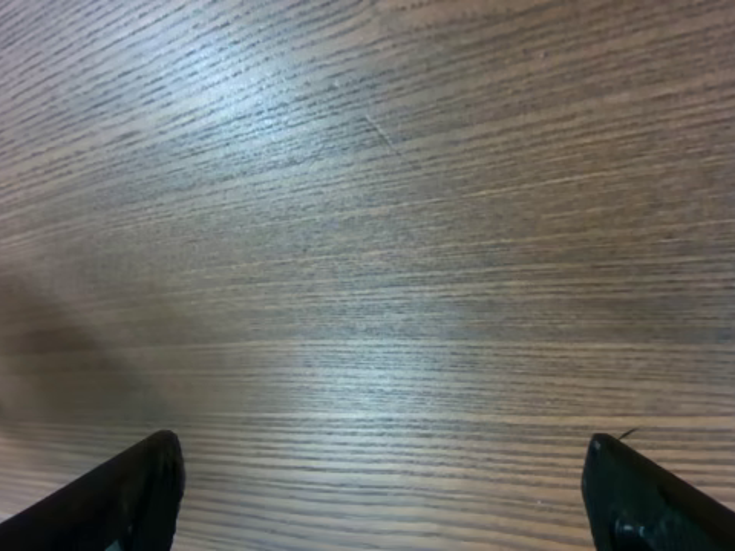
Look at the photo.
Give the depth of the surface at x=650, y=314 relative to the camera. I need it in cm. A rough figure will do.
14 cm
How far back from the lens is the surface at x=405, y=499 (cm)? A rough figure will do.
20 cm
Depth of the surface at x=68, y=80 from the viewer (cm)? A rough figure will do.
19 cm
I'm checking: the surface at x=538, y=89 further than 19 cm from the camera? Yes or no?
no
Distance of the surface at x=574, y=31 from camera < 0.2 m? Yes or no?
yes
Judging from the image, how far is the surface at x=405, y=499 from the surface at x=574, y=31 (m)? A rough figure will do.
0.18 m
